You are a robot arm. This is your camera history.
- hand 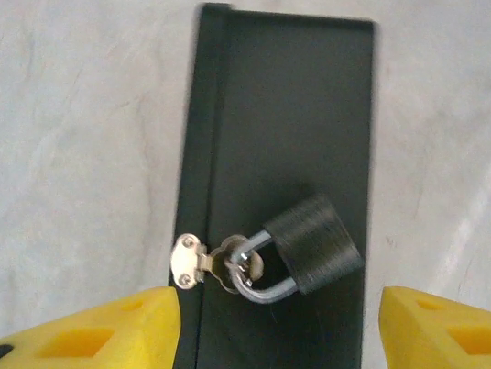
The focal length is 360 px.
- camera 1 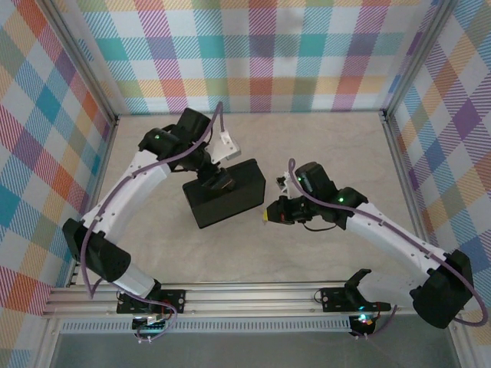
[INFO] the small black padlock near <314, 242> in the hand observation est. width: 3.2 centimeters
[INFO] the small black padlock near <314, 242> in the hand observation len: 5.0 centimeters
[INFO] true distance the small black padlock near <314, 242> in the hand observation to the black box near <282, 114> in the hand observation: 5.9 centimeters
